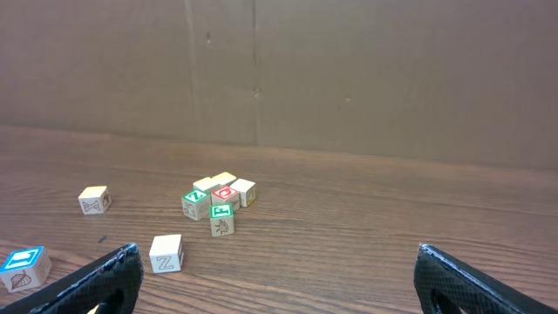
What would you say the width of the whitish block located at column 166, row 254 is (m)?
Around 0.034 metres across.
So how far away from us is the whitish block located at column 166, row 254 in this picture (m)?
Approximately 0.312 metres.
